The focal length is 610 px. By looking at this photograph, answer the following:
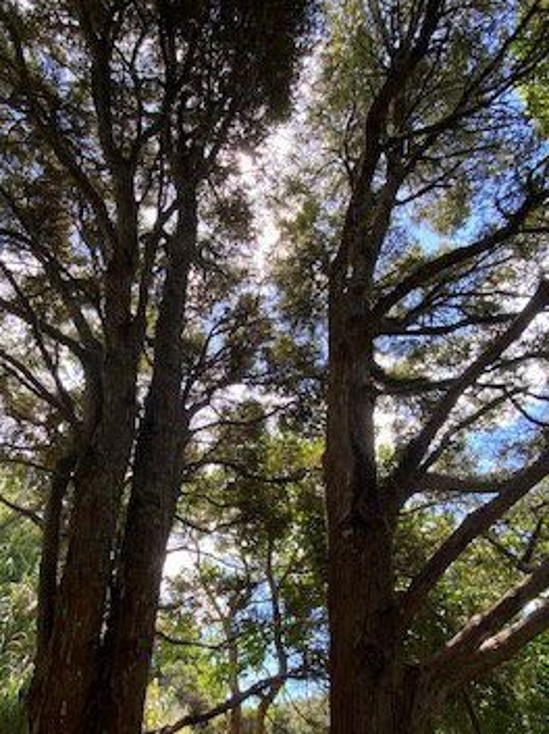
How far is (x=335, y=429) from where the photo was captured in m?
3.17

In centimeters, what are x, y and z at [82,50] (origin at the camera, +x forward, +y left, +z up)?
(399, 119, 187)

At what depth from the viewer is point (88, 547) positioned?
229 cm

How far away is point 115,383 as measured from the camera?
9.34ft

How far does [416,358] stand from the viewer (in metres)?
4.84

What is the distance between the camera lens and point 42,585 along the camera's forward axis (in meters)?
2.25

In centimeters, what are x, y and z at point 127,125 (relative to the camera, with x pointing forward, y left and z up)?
(414, 95, 149)

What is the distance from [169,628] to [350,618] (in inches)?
120

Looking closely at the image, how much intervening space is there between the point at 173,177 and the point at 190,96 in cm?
47

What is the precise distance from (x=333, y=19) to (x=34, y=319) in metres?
3.07

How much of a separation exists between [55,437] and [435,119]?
330 centimetres

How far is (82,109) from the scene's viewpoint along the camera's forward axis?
12.9 feet

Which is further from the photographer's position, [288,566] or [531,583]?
[288,566]

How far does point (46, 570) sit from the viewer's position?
2267mm

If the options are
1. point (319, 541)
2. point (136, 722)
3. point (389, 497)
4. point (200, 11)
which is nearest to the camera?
point (136, 722)

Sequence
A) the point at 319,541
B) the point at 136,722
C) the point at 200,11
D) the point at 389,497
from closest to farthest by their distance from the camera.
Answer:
the point at 136,722 → the point at 389,497 → the point at 200,11 → the point at 319,541

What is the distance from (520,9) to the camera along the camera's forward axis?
3.89 m

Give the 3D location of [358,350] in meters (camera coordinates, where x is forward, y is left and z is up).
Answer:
(3.38, -0.44, 0.06)

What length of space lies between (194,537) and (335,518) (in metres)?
1.99

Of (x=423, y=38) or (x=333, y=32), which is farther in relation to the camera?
(x=333, y=32)

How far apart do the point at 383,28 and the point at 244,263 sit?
1.70m

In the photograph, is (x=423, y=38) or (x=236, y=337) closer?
(x=423, y=38)

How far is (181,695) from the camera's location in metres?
6.13
